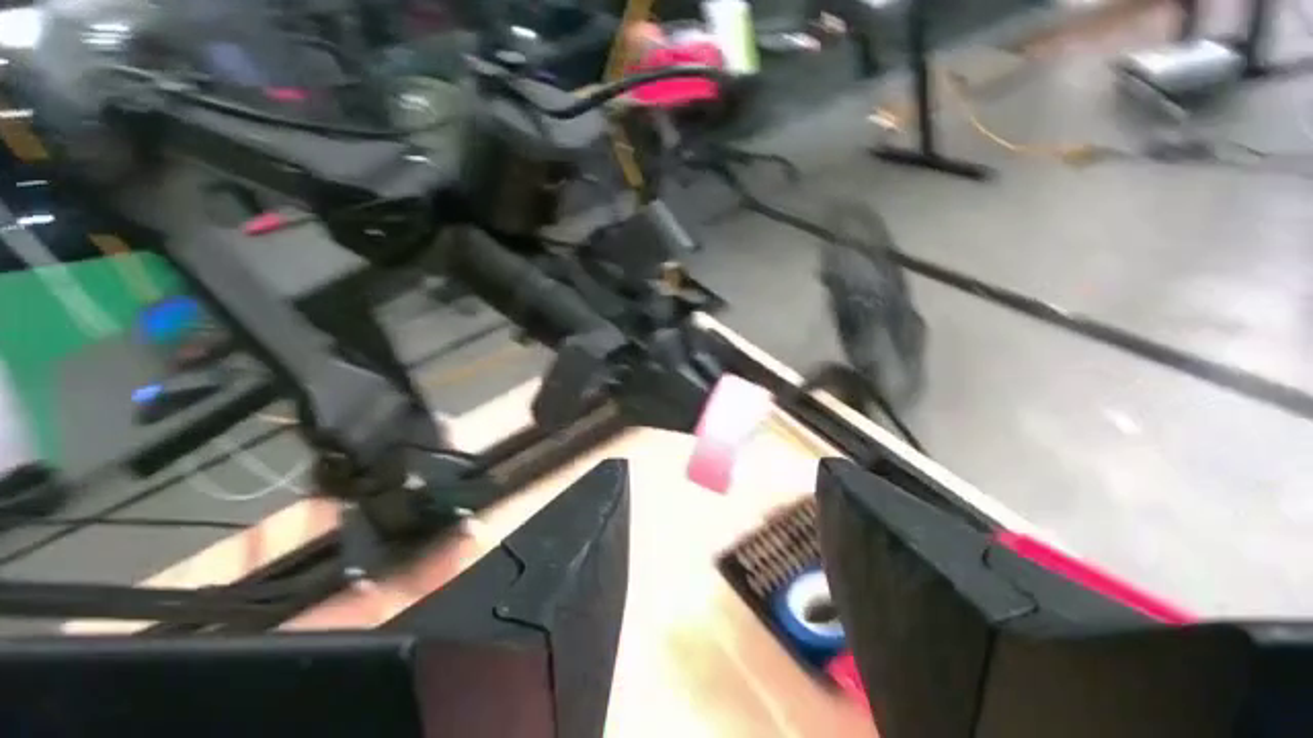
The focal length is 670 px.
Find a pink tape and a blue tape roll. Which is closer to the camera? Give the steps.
Pink tape: pixel (741, 402), depth ≈ 39.0 cm
Blue tape roll: pixel (805, 605), depth ≈ 44.9 cm
Compare the depths: 39.0 < 44.9
Closer to the camera: pink tape
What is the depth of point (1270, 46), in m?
2.951
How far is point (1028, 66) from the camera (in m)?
3.861
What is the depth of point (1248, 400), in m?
1.565
